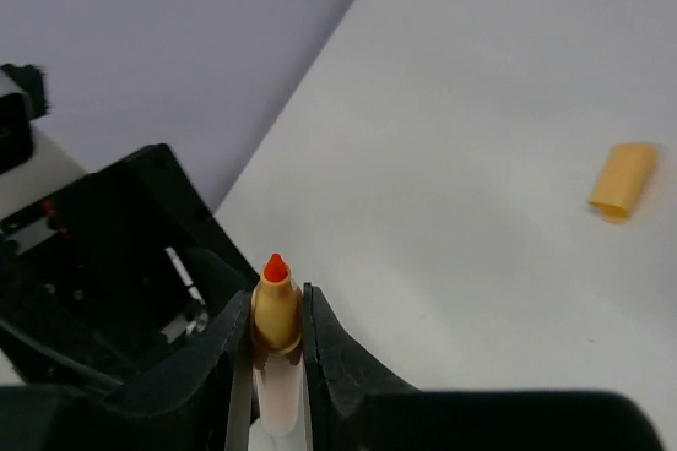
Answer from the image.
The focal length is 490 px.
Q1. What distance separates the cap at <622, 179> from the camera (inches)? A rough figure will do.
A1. 11 in

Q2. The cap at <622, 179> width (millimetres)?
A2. 26 mm

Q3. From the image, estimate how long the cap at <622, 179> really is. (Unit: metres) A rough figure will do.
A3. 0.05 m

